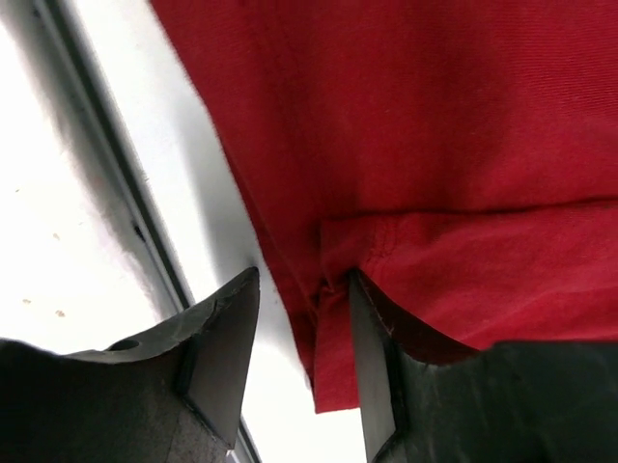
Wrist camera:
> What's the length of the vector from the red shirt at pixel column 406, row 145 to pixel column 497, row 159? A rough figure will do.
3 cm
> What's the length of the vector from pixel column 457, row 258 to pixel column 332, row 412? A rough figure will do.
12 cm
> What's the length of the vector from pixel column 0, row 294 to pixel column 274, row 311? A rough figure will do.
11 cm
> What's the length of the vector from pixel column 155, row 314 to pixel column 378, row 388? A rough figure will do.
12 cm
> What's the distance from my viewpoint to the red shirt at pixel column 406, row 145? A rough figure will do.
11 cm
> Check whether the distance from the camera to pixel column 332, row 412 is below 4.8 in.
No
